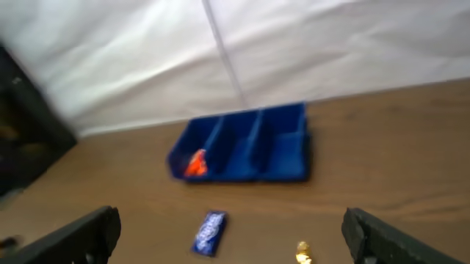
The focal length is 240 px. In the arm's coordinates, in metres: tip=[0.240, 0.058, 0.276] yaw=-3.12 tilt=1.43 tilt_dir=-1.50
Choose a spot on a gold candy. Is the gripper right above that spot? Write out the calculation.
Gold candy: at (302, 250)
Spot straight below the gripper: below the picture
Gap right in the picture ≈ -0.002 m
Gap up in the picture ≈ 0.118 m
Picture right, in the arm's axes = (cos(yaw), sin(yaw)) = (cos(-3.12), sin(-3.12)) = (-1.000, -0.022)
Picture up, in the arm's axes = (-sin(yaw), cos(yaw)) = (0.022, -1.000)
Move = gap right × picture right + gap up × picture up = -0.002 × (-1.000, -0.022) + 0.118 × (0.022, -1.000) = (0.005, -0.118) m
Target = tip + move = (0.240, 0.058) + (0.005, -0.118) = (0.245, -0.060) m
Distance to move = √(0.005² + (-0.118)²) = 0.118 m
Lined up (within 0.02 m)? 0.118 ≥ 0.02, so no
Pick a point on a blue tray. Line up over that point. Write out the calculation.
Blue tray: at (253, 140)
Spot straight below the gripper: below the picture
Gap right in the picture ≈ -0.045 m
Gap up in the picture ≈ 0.314 m
Picture right, in the arm's axes = (cos(yaw), sin(yaw)) = (cos(-3.12), sin(-3.12)) = (-1.000, -0.022)
Picture up, in the arm's axes = (-sin(yaw), cos(yaw)) = (0.022, -1.000)
Move = gap right × picture right + gap up × picture up = -0.045 × (-1.000, -0.022) + 0.314 × (0.022, -1.000) = (0.052, -0.313) m
Target = tip + move = (0.240, 0.058) + (0.052, -0.313) = (0.292, -0.255) m
Distance to move = √(0.052² + (-0.313)²) = 0.317 m
Lined up before the move (within 0.02 m)? 0.317 ≥ 0.02, so no
